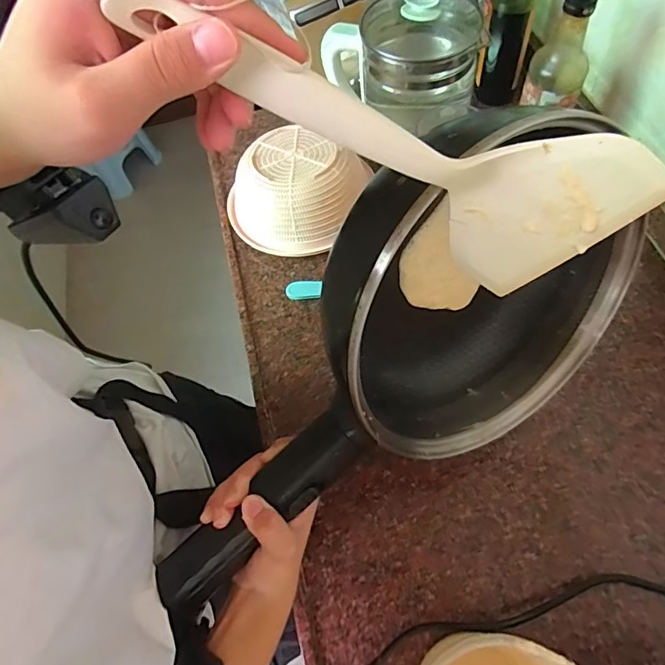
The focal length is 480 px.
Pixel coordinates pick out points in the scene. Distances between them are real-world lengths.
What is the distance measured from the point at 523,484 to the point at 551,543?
0.187 ft

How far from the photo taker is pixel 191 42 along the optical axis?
152 mm

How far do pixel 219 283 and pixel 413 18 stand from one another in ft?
4.428

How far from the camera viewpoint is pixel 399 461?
0.523 metres

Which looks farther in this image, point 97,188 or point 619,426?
point 619,426

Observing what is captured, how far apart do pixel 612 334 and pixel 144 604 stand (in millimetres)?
531

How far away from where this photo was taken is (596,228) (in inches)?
9.67

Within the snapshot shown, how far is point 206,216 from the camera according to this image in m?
1.711

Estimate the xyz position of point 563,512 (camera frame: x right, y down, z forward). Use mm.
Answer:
(230, 178, 484)

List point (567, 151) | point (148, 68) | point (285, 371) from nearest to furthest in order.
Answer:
point (148, 68), point (567, 151), point (285, 371)

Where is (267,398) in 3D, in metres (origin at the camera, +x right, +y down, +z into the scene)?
(-0.073, 0.074, 0.568)

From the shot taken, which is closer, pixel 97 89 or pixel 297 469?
pixel 97 89

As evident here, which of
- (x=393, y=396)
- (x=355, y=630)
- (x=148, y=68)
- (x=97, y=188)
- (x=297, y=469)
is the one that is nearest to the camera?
(x=148, y=68)

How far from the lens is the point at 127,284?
182.6 cm

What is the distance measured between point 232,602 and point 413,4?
640 mm

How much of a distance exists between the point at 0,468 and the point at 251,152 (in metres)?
0.487

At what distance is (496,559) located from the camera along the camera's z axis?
0.475 meters

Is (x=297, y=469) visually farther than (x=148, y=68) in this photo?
Yes

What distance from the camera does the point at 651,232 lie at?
23.10 inches

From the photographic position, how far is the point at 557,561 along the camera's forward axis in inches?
18.40

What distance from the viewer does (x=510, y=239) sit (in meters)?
0.263

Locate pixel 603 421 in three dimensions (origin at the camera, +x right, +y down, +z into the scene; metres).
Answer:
(0.292, 0.094, 0.513)

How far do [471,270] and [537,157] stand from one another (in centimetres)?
8.8
